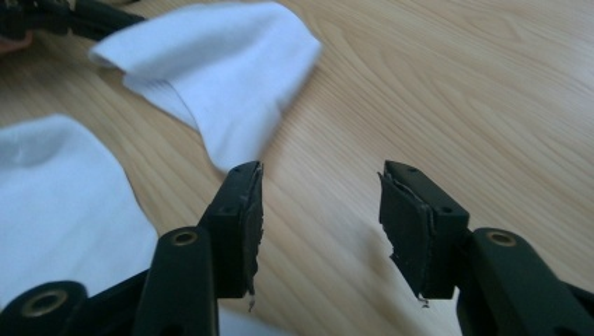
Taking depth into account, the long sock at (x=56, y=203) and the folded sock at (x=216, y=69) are 12 centimeters apart.
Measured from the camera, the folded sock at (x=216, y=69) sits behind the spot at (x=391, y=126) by 3 centimeters.
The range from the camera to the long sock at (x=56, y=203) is 17 centimeters.
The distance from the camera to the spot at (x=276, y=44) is 19 centimeters.
